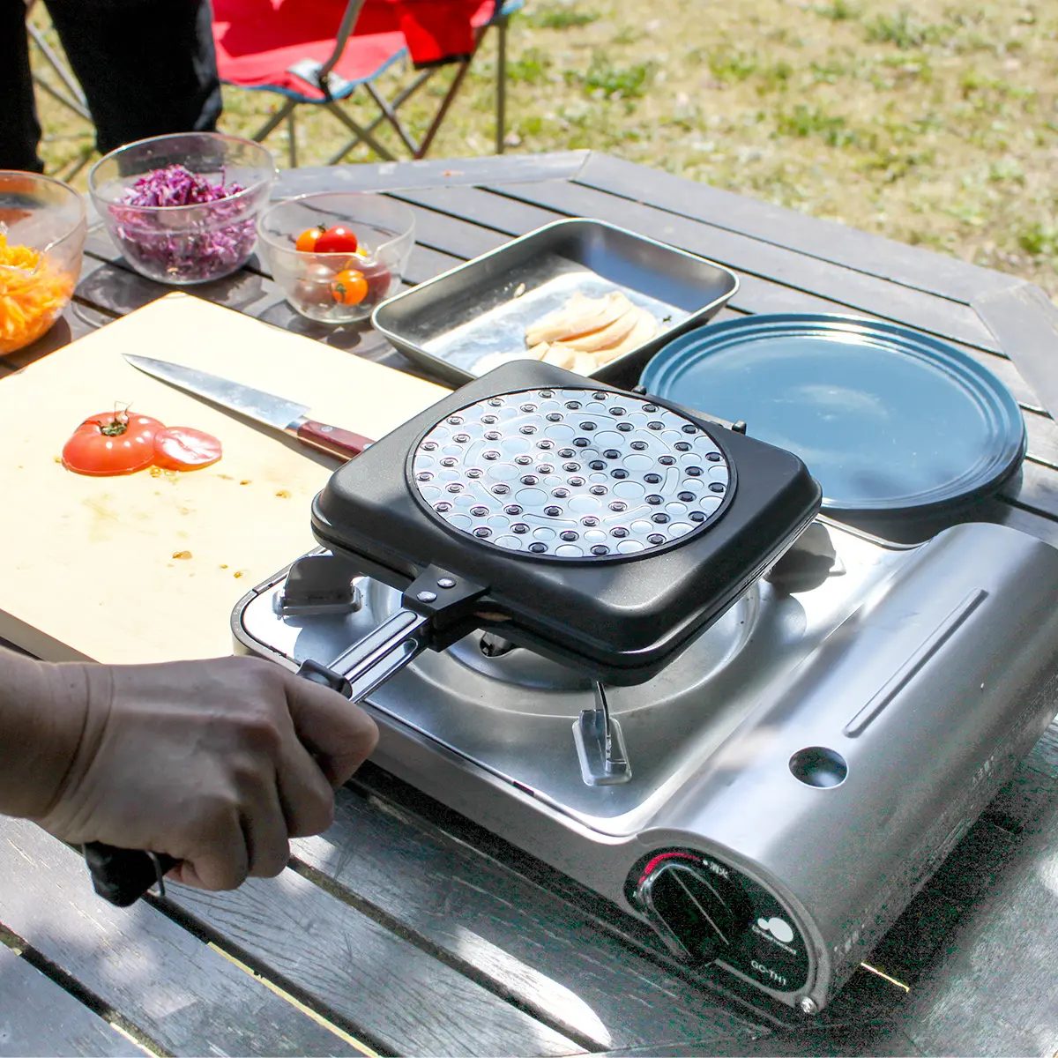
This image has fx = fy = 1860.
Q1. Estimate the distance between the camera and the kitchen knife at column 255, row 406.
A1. Maybe 1.17 m.

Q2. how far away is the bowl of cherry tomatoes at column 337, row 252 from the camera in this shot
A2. Somewhere near 1.32 m.

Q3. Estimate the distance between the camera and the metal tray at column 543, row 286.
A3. 1.34 m.

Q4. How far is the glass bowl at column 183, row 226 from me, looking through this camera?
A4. Approximately 1.32 m.

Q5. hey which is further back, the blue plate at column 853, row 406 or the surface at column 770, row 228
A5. That's the surface at column 770, row 228.

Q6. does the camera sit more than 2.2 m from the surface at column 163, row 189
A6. no

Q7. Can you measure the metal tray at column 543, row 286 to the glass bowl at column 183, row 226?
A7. About 0.26 m, straight-line.

